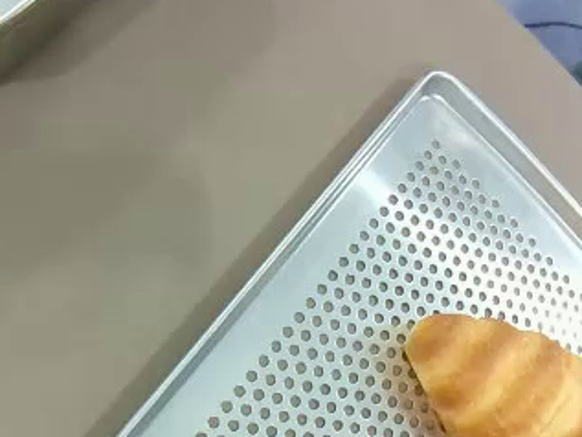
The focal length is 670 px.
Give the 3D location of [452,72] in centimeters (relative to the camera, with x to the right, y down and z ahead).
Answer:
(8.6, -7.8, 34.2)

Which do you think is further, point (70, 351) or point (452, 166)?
point (452, 166)

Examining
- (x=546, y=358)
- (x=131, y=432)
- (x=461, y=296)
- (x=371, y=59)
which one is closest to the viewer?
(x=131, y=432)

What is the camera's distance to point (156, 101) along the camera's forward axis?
0.939 feet

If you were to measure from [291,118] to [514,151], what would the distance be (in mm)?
118

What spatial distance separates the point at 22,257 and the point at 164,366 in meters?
0.072

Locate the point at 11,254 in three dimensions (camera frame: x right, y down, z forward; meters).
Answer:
(-0.111, 0.012, 0.249)

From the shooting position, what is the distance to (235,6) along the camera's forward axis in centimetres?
31.2

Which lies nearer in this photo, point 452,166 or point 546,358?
point 546,358

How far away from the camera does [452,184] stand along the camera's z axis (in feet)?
1.052

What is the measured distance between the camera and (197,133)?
0.288m

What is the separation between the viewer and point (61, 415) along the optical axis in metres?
0.238

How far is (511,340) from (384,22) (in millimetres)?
173

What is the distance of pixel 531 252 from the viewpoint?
0.326 m

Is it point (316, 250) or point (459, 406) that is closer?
point (459, 406)

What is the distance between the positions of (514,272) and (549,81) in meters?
0.122

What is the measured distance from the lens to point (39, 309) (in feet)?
0.809

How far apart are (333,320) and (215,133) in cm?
9.6

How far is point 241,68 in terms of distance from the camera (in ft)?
0.995

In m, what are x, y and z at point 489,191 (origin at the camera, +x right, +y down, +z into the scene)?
(0.100, -0.015, 0.327)

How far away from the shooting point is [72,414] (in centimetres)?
23.9

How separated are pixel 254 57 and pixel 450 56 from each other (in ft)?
0.360

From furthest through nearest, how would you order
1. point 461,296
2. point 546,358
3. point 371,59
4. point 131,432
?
point 371,59 → point 461,296 → point 546,358 → point 131,432
